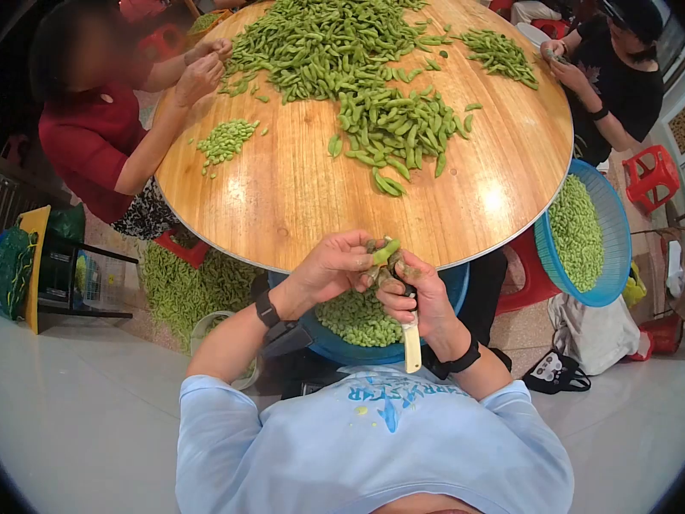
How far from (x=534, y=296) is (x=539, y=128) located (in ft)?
1.726

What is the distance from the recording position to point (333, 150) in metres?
0.420

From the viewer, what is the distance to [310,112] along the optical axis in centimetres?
44.9

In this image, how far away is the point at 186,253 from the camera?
1226mm

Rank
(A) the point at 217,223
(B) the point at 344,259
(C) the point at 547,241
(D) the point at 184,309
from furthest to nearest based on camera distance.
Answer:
(D) the point at 184,309 > (C) the point at 547,241 > (A) the point at 217,223 > (B) the point at 344,259

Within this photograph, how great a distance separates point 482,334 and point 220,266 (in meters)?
1.037

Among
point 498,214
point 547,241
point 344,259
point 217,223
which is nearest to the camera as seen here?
point 344,259

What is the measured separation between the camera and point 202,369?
318 mm

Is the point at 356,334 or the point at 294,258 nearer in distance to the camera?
the point at 294,258

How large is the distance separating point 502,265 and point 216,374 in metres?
0.624

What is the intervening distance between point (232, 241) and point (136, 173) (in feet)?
1.059

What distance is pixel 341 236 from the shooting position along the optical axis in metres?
0.339

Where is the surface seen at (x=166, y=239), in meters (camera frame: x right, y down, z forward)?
(-0.977, -0.089, 1.224)

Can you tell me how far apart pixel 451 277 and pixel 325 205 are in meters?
0.299

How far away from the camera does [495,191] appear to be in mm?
384

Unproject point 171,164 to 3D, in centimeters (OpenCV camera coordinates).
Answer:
(-38.2, -20.2, 47.0)

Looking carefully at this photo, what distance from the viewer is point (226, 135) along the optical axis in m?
0.438

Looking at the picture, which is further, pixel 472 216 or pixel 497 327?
pixel 497 327

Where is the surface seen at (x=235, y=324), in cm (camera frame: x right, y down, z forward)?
(-14.4, 9.1, 32.7)

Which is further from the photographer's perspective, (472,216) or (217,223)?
(217,223)

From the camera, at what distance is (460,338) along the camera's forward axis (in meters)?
0.322

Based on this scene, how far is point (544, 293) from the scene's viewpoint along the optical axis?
622 mm

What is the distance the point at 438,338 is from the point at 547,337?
1122 millimetres
